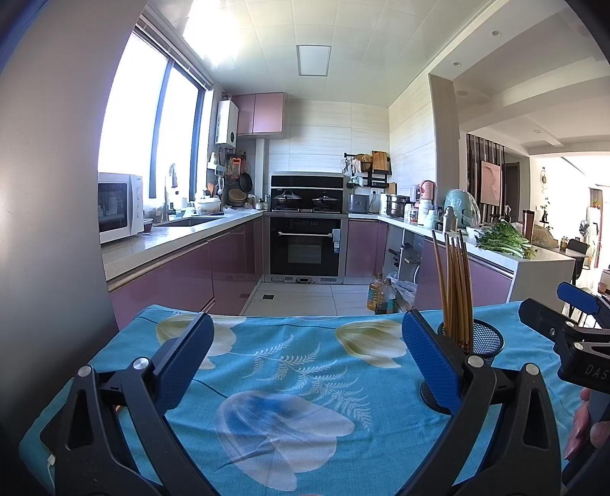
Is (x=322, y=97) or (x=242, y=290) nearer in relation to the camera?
(x=242, y=290)

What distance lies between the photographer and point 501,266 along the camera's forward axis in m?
0.66

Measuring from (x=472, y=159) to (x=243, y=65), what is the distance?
341.2cm

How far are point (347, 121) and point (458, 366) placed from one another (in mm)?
3185

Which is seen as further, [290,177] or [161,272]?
[290,177]

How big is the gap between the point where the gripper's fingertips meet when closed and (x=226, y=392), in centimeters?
20.4

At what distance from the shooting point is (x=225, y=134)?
222.3 centimetres

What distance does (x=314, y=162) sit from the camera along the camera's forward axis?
2.84 m

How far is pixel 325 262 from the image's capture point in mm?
2539

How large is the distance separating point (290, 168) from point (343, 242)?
1.18 metres

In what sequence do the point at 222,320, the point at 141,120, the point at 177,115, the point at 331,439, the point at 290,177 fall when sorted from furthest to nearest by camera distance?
the point at 290,177 > the point at 177,115 > the point at 141,120 > the point at 222,320 > the point at 331,439

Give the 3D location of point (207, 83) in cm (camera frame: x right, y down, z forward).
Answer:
(-103.2, -168.9, 184.0)

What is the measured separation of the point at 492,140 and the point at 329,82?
2.92 meters

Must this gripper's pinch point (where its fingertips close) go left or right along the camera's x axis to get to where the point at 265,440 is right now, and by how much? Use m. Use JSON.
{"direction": "left", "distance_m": 0.042}

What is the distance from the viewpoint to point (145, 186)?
1.37 m

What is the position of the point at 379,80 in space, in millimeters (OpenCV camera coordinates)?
(760, -1758, 1955)

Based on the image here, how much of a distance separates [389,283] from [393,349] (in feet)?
5.12

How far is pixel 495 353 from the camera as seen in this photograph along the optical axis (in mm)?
166

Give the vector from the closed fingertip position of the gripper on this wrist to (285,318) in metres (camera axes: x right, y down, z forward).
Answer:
(-0.039, 0.094, 0.275)

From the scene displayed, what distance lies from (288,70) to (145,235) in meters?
2.08

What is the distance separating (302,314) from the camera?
191.9cm

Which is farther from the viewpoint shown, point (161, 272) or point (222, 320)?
point (161, 272)

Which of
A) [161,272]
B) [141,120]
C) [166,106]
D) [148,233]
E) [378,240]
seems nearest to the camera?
[161,272]

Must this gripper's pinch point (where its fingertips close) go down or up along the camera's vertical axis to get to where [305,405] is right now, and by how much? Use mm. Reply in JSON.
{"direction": "down", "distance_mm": 150}

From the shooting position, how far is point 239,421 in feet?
0.64

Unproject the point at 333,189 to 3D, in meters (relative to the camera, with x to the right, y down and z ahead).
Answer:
(0.313, -0.680, 2.741)

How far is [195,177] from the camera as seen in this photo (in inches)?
84.30
